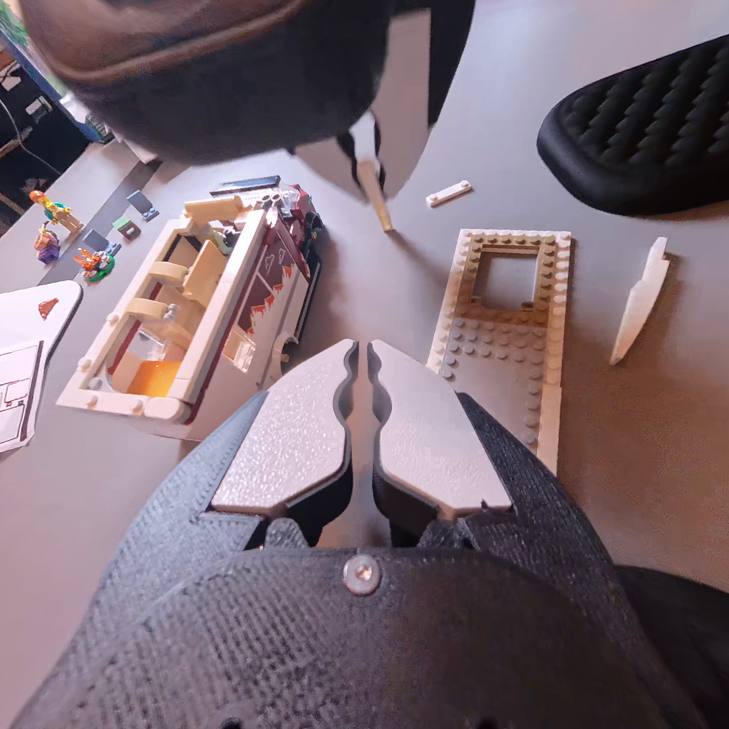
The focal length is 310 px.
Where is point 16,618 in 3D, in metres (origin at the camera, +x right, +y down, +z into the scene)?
(-0.183, 0.133, 0.161)

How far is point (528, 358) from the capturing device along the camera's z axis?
6.18 inches

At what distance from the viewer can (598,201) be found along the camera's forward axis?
0.617 ft

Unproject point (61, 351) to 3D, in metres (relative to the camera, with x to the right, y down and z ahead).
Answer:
(-0.251, -0.011, 0.253)

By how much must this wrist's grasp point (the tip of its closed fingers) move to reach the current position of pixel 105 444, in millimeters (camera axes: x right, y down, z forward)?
(-168, 61, 55)

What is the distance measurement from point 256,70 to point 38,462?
28.1 cm

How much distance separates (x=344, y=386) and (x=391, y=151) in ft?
0.40

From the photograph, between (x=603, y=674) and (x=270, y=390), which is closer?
(x=603, y=674)

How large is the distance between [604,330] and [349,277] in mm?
153

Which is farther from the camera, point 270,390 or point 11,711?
point 11,711

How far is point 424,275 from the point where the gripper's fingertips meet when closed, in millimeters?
85

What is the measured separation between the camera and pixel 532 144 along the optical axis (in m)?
0.23

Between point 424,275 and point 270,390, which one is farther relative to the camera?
point 424,275

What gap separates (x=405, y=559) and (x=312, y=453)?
0.03 m

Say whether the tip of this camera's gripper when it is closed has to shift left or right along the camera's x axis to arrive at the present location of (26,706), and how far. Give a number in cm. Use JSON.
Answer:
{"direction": "left", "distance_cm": 15.5}

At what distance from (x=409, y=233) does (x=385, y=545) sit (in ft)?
0.64

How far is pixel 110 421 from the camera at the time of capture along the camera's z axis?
20.7cm

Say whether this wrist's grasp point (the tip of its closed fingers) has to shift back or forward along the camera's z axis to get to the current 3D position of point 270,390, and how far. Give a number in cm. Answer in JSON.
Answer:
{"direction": "back", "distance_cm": 4.8}

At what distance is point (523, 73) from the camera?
27.6 centimetres

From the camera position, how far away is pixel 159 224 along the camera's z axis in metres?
0.31

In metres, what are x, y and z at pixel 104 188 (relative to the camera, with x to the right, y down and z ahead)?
(-0.320, -0.217, 0.377)

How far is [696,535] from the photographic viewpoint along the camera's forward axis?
11.5 centimetres

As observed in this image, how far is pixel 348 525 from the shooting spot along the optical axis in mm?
145

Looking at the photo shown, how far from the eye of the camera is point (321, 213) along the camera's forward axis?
0.841 ft

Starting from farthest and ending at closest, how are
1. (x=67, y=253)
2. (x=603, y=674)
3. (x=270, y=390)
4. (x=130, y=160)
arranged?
(x=130, y=160), (x=67, y=253), (x=270, y=390), (x=603, y=674)

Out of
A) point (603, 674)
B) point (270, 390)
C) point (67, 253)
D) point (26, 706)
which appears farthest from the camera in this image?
point (67, 253)

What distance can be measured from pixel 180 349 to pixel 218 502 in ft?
0.46
